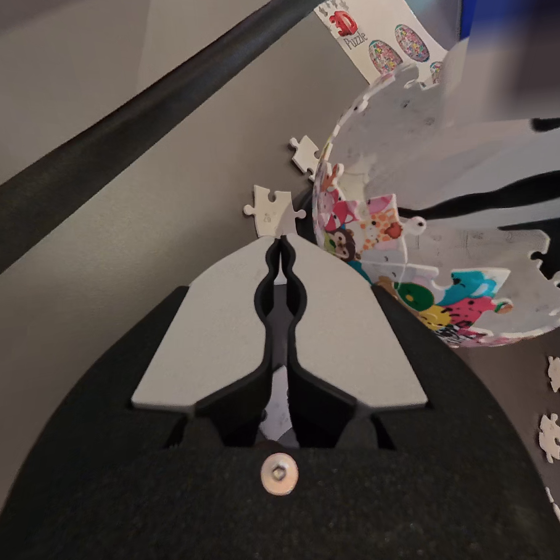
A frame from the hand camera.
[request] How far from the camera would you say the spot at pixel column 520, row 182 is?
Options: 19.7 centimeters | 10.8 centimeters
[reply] 10.8 centimeters
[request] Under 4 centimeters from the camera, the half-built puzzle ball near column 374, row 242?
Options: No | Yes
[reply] No
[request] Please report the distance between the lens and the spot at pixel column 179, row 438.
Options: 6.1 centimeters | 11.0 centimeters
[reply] 6.1 centimeters
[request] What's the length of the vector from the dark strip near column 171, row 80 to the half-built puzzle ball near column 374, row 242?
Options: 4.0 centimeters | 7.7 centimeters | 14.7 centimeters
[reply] 14.7 centimeters
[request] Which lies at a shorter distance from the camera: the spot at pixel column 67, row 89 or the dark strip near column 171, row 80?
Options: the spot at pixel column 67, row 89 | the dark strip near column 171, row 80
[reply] the spot at pixel column 67, row 89
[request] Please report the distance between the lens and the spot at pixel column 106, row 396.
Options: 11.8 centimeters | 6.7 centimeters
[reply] 6.7 centimeters
